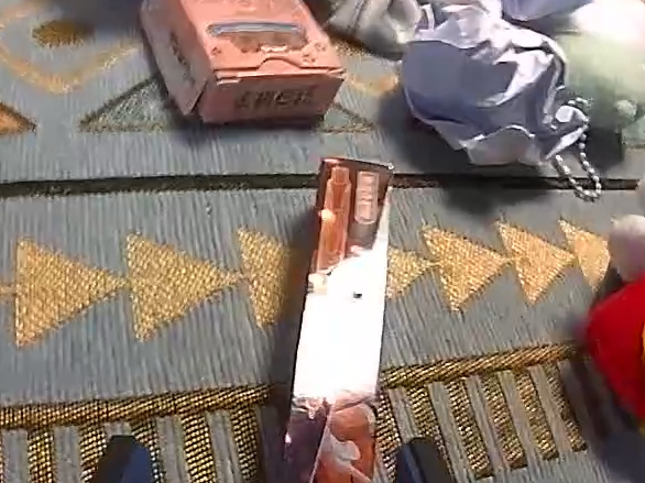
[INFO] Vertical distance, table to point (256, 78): 0.02 meters
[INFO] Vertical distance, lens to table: 0.13 meters
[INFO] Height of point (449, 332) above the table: 0.00 meters
